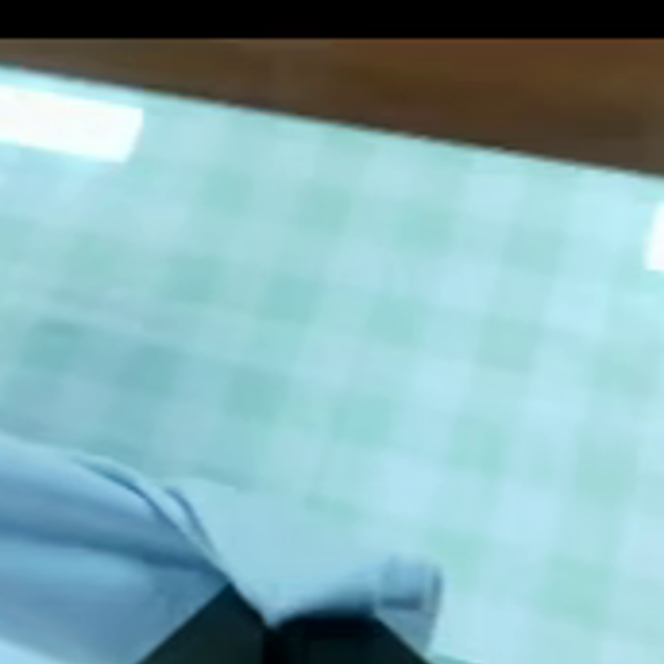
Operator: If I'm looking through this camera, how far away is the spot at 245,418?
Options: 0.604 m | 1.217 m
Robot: 0.604 m
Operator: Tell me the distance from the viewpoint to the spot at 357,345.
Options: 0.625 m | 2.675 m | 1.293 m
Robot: 0.625 m
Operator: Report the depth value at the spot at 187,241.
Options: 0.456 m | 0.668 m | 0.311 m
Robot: 0.668 m
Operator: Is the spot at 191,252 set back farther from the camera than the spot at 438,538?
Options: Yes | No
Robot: Yes
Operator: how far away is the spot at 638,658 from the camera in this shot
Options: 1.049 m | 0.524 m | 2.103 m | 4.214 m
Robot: 0.524 m
